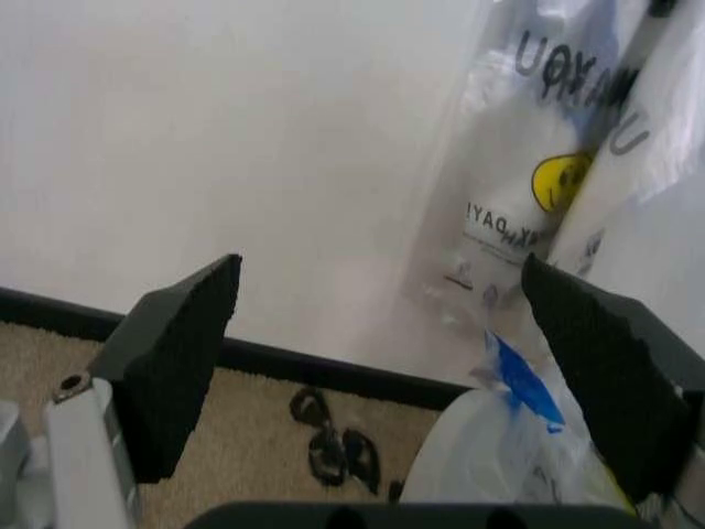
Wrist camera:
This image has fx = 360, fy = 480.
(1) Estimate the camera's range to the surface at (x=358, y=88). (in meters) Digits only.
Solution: 0.389
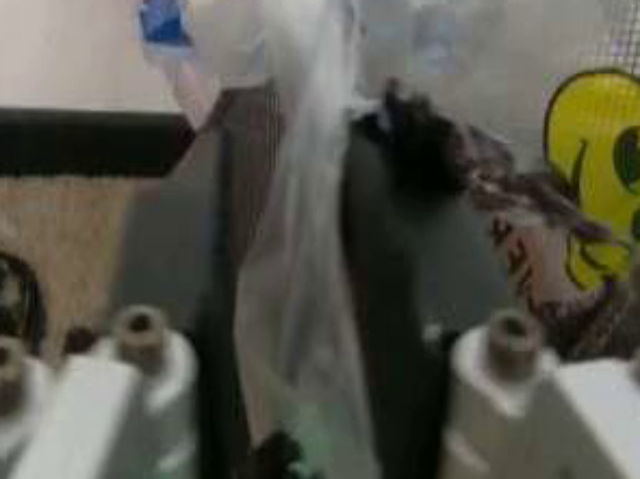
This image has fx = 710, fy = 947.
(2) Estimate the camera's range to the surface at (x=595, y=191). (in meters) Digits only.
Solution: 0.313
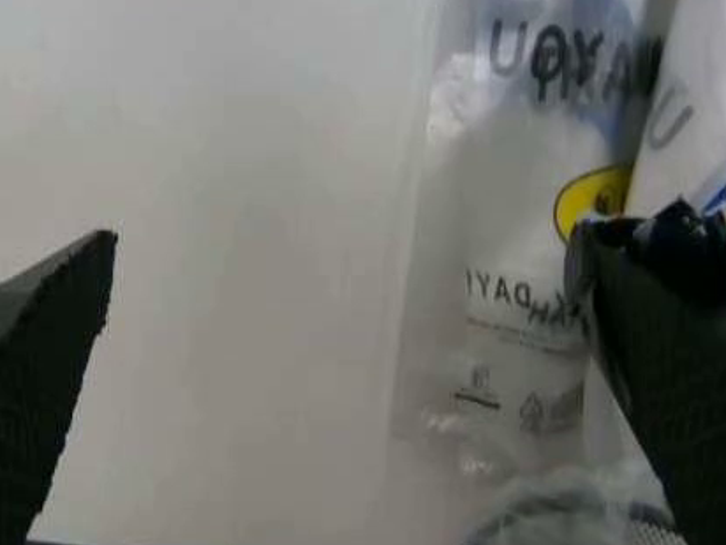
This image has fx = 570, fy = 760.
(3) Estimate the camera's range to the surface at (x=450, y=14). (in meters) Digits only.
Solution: 0.427
